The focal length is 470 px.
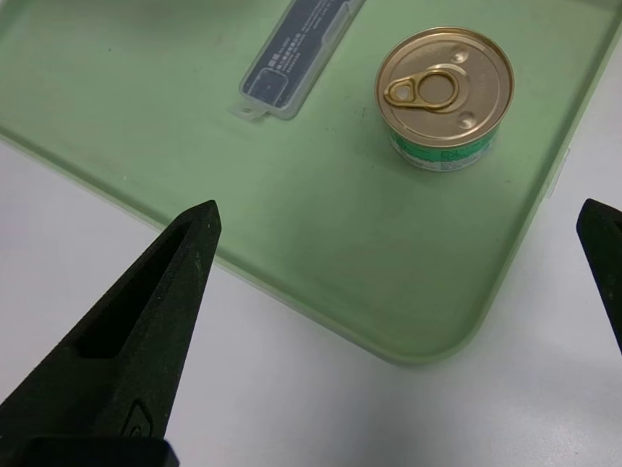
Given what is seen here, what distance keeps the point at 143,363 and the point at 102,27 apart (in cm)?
32.2

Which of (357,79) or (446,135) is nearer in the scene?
(446,135)

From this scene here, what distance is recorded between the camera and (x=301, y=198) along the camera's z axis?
0.265m

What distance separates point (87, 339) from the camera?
0.084m

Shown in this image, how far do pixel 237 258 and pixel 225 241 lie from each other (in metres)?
0.013

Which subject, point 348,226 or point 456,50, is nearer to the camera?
point 456,50

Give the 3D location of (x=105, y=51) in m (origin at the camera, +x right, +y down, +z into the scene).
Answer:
(-0.137, -0.123, 0.329)

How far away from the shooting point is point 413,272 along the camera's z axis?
0.238 m

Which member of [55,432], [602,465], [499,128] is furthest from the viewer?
[499,128]

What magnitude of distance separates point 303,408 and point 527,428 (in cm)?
10.8

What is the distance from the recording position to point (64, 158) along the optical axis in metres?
0.314

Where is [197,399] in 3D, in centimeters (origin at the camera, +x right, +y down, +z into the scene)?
(-5.9, 8.7, 25.3)

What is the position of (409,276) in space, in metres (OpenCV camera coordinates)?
(0.051, 0.022, 0.239)

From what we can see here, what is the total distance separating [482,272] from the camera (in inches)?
9.03

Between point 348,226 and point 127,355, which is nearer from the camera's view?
point 127,355

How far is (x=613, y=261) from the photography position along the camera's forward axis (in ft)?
0.298

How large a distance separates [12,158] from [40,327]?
118mm

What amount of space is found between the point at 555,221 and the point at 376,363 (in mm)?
116

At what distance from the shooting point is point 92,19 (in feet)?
1.116

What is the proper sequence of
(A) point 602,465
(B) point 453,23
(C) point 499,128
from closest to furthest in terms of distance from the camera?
(A) point 602,465 → (C) point 499,128 → (B) point 453,23

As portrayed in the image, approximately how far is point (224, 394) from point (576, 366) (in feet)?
0.575

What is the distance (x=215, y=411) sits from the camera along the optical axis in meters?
0.248

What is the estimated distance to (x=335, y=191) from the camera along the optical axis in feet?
0.856
